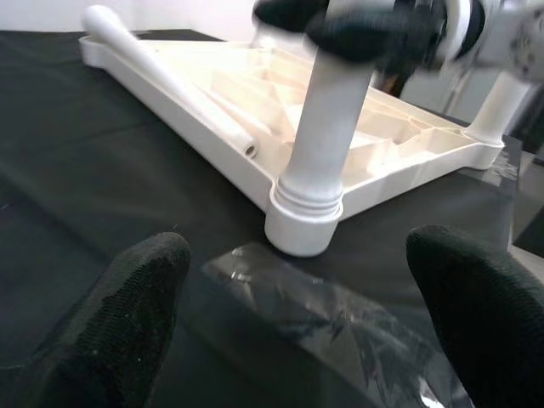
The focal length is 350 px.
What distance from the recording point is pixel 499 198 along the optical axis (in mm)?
426

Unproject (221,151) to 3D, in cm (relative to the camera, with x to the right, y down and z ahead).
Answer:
(-4.8, -4.9, 32.9)

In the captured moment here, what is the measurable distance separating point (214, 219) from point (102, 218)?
86 millimetres

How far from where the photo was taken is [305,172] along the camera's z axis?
0.244 m

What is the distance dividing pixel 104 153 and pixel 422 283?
32.7cm

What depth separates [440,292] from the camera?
0.084 m

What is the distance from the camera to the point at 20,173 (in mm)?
291

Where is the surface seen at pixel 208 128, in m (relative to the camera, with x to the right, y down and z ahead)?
(-0.061, -0.072, 0.337)

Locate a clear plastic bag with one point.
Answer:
[327, 314]

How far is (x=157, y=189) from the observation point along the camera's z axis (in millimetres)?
308

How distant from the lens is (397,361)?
0.213 m

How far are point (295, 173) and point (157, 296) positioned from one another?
18.2 centimetres

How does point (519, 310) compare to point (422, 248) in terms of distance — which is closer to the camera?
point (519, 310)

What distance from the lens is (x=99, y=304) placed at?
0.207 feet

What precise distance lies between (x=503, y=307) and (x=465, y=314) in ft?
0.036

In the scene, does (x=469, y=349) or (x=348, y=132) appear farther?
(x=348, y=132)

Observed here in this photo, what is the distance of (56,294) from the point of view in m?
0.207

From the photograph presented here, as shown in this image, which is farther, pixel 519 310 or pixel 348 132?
pixel 348 132
